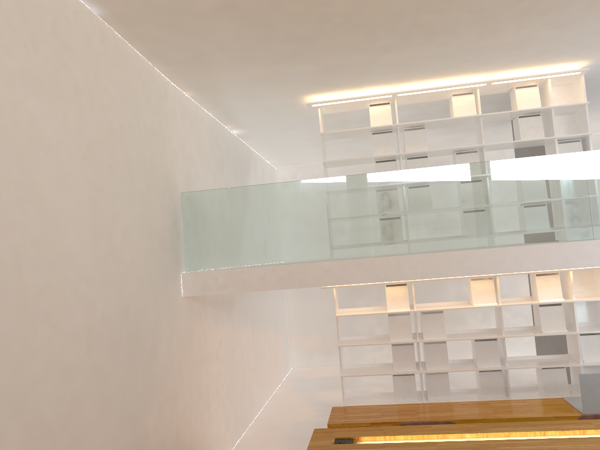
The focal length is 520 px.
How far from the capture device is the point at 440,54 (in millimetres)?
4876

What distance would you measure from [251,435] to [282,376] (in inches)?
108

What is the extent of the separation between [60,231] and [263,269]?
6.64 feet

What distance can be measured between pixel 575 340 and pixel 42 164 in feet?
17.3

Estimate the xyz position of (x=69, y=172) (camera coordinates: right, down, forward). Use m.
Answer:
(-1.42, -0.32, 3.19)

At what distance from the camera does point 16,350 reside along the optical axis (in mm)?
2593

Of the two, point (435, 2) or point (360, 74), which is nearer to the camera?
point (435, 2)

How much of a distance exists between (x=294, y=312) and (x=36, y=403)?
24.5ft

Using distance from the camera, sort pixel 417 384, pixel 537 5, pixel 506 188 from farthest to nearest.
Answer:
pixel 417 384
pixel 506 188
pixel 537 5

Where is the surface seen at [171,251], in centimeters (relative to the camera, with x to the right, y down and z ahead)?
(-115, 24, 467)

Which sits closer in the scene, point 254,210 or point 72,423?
point 72,423

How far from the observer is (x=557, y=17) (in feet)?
14.1

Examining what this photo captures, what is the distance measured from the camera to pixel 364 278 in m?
4.59

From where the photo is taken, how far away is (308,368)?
9855 mm

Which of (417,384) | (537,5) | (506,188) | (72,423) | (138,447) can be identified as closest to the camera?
(72,423)

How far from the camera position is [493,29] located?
14.5 ft

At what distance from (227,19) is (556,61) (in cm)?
346

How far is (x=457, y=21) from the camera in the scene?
167 inches

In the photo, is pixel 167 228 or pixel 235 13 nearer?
pixel 235 13

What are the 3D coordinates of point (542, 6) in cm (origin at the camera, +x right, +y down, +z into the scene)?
(192, -173, 410)

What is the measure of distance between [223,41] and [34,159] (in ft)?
6.65

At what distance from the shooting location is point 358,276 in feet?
15.1

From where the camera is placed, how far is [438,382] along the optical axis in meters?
5.67
